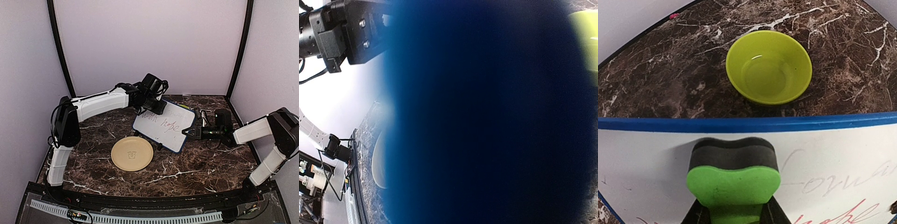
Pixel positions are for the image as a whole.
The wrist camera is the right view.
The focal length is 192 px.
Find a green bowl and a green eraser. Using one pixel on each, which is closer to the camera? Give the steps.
Green bowl: pixel (769, 67), depth: about 28.5 cm
Green eraser: pixel (733, 180), depth: about 7.0 cm
Compare the depths: 7.0 < 28.5
Closer: green eraser
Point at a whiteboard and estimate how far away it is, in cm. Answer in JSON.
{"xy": [635, 160], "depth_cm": 10.0}
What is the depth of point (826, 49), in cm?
30.8
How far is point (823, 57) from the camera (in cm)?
30.2
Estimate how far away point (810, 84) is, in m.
0.284
